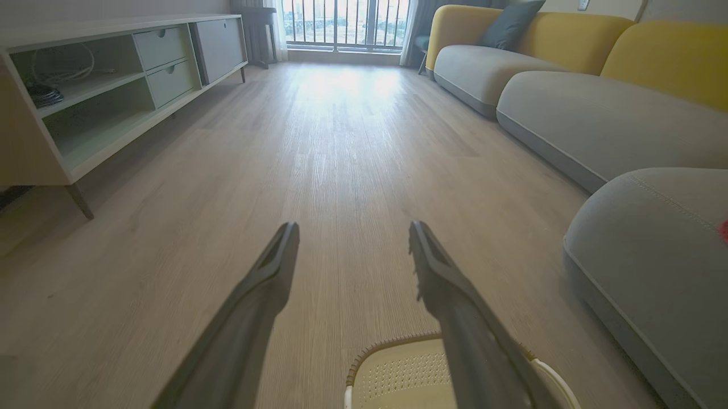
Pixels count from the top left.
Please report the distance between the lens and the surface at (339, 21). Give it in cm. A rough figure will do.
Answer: 338 centimeters.
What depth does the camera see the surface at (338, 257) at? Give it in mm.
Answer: 780 millimeters.
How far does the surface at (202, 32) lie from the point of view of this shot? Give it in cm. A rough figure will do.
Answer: 148 centimeters.
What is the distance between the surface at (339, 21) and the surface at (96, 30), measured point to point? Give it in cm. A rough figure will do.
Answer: 305 centimeters.
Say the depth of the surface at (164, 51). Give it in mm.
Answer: 1198 millimeters.
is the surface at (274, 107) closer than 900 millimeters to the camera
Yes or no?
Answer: No.
